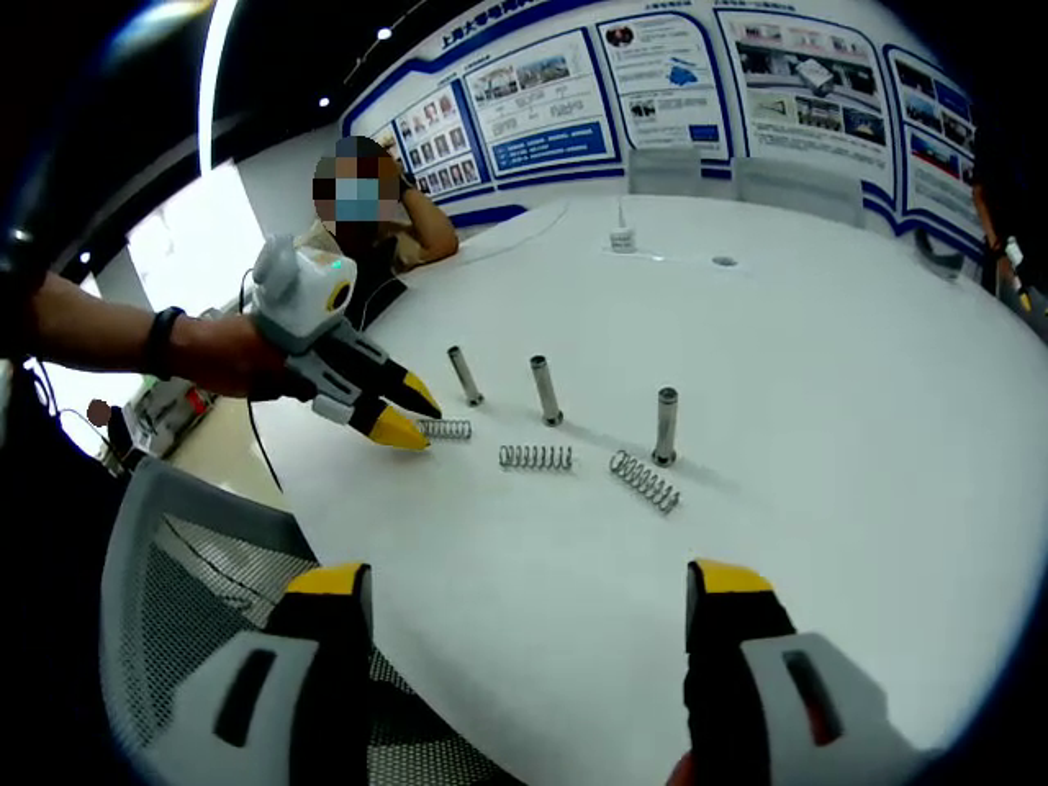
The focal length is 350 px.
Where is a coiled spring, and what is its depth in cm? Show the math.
Location: (514, 457)
Edge pixels: (500, 457), (570, 457)
Size in pixels = 570 - 500 = 70 px
True size ≈ 5.1 cm
Distance = focal length × true size / size in pixels = 350 × 5.1 / 70 = 25.5 cm
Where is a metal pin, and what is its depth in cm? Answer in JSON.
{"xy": [551, 410], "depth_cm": 26.2}
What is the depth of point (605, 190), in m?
2.050
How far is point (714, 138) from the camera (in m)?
1.322
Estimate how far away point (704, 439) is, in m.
0.221
